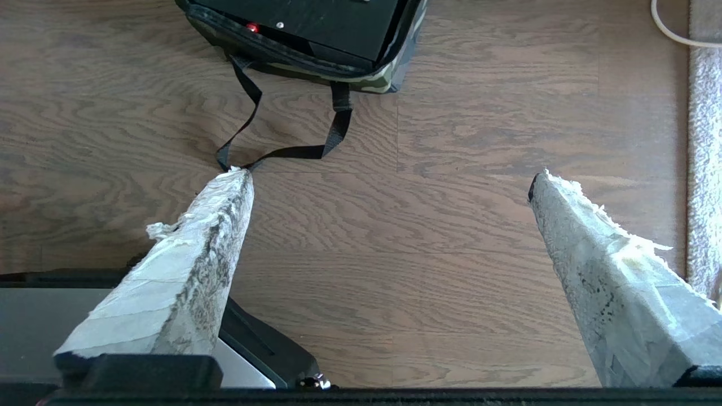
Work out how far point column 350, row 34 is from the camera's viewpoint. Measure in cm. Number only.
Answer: 45.5
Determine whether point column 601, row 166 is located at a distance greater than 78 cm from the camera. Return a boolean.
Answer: false
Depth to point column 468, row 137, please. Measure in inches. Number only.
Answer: 23.3
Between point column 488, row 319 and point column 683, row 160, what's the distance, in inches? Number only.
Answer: 15.9
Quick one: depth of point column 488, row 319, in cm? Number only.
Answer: 59.4
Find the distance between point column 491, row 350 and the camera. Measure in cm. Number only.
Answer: 59.5
